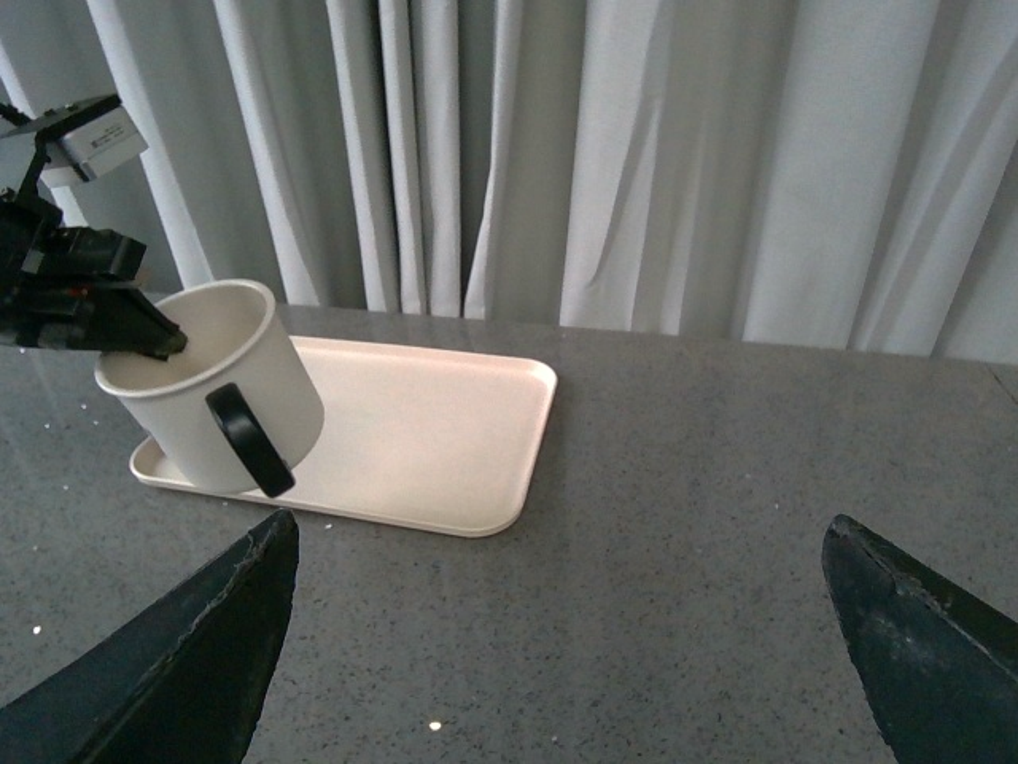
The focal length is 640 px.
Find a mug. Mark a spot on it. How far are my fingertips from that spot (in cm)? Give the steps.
Where the fingertips would meet: pixel (559, 532), depth ≈ 10.0 cm
Mug: pixel (231, 406), depth ≈ 31.0 cm
Ahead = object depth - fingertip depth = 31.0 - 10.0 = 21.0 cm
Right of the fingertips ≈ -14.4 cm
Down from the fingertips ≈ -1.4 cm
Distance = sqrt(ahead^2 + right^2 + down^2) = sqrt(21.0^2 + (-14.4)^2 + (-1.4)^2) = 25.5 cm
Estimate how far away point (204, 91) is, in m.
0.652
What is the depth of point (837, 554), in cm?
9.6
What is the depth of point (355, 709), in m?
0.325
